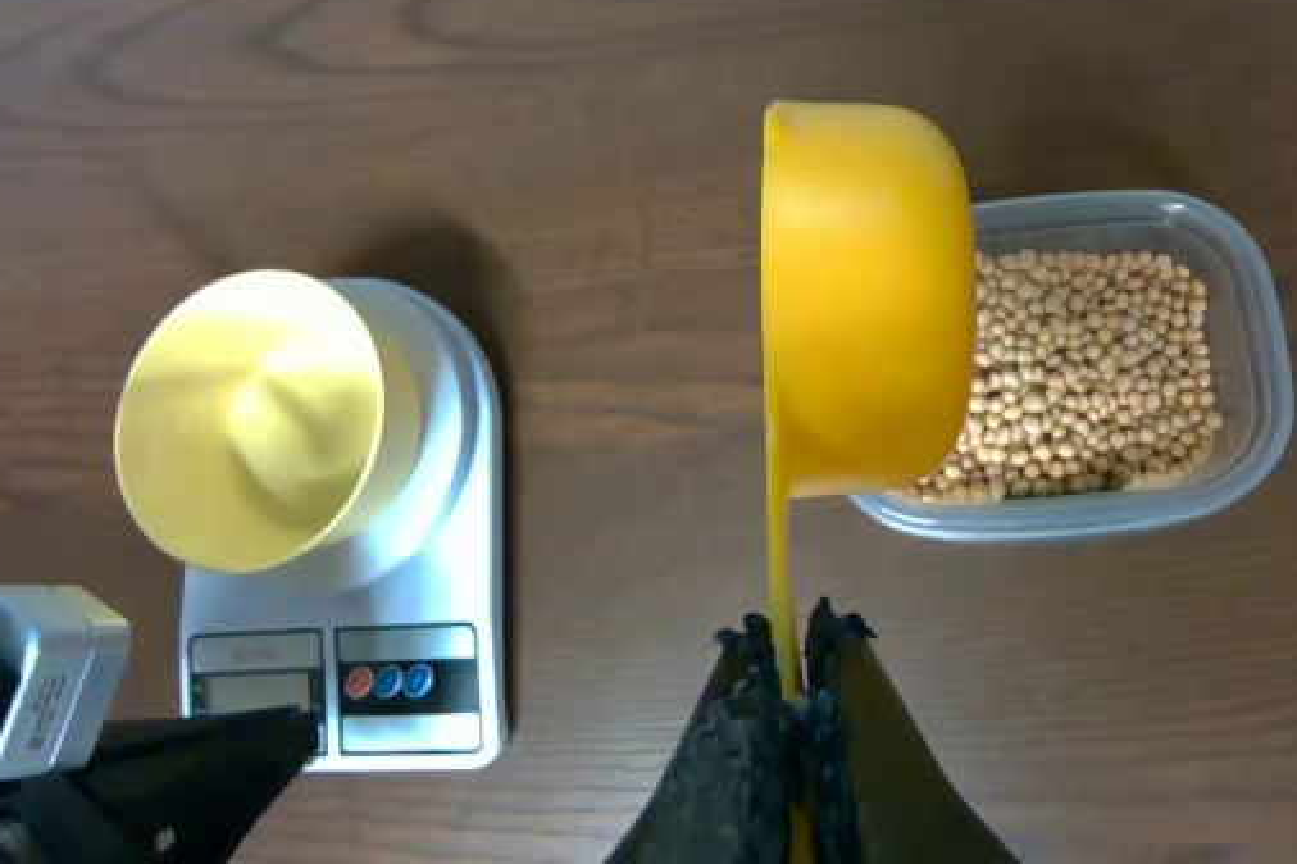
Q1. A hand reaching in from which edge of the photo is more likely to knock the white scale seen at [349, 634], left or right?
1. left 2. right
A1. 1

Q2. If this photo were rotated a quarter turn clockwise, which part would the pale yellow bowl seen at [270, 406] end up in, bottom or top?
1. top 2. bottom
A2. 1

